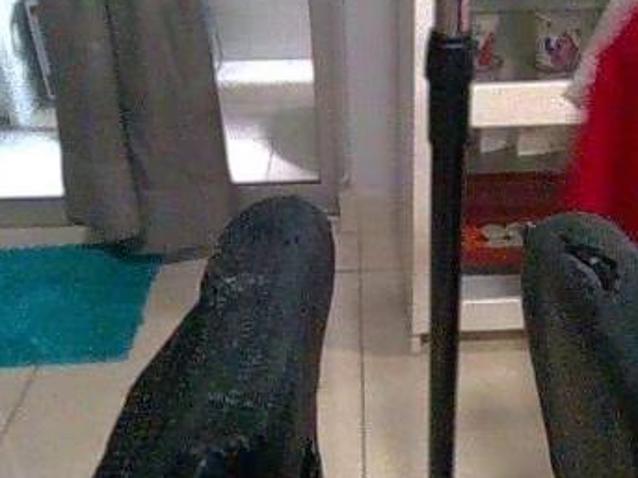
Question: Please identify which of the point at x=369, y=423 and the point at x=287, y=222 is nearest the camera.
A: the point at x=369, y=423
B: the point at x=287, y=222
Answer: B: the point at x=287, y=222

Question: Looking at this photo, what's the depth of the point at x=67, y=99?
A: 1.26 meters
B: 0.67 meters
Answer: A: 1.26 meters

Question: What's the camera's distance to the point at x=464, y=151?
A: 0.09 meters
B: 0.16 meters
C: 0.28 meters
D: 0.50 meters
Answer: D: 0.50 meters

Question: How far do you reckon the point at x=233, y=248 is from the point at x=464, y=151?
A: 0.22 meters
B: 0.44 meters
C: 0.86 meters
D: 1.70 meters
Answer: B: 0.44 meters

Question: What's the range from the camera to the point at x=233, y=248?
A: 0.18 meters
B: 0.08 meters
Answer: B: 0.08 meters

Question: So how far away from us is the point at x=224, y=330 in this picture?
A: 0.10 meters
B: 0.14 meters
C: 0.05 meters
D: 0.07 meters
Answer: D: 0.07 meters

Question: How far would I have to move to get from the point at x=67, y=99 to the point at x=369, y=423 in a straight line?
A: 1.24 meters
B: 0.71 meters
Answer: B: 0.71 meters

